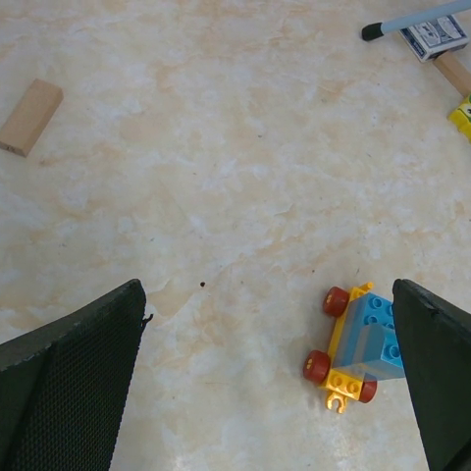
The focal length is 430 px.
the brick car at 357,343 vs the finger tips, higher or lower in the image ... lower
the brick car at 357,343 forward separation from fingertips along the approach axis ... 6.9 cm
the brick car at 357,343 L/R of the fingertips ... right
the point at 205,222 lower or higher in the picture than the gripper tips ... higher
